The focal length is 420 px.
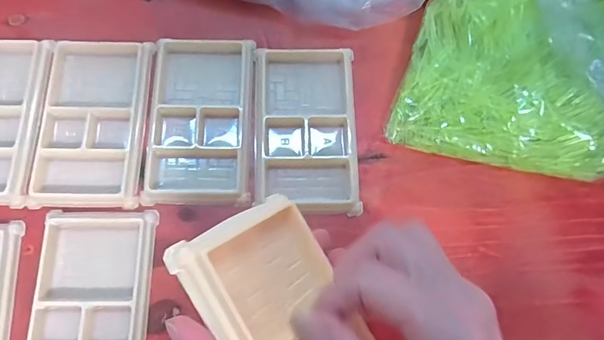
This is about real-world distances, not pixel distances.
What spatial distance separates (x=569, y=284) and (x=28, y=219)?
0.398m

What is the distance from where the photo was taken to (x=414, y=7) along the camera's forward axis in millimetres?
330

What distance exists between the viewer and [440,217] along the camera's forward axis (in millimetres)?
316

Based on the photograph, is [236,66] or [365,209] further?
[236,66]

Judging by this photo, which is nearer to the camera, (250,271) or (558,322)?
(250,271)

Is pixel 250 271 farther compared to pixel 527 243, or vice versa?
pixel 527 243

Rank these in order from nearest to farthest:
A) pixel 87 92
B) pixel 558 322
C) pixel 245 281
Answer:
pixel 245 281 < pixel 558 322 < pixel 87 92

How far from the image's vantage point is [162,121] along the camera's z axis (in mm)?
327

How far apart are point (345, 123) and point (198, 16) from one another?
16.1 centimetres

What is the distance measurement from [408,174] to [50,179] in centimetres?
27.3

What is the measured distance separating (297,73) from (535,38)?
19.0 cm

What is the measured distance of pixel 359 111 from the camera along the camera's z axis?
1.107ft

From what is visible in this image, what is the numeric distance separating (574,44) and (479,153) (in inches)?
4.46

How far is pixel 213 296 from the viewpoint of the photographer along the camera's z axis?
0.181 metres

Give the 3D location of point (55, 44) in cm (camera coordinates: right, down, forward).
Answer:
(-19.9, -10.1, 33.5)

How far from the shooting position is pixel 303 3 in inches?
13.60

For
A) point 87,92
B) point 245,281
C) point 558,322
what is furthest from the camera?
point 87,92

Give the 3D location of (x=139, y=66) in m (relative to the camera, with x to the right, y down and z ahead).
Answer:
(-0.130, -0.083, 0.334)

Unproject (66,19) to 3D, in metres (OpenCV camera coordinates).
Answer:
(-0.201, -0.129, 0.356)

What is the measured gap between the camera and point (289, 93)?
340mm

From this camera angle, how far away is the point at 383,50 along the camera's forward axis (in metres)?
0.353

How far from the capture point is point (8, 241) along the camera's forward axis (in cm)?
29.6

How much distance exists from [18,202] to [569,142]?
1.315 ft
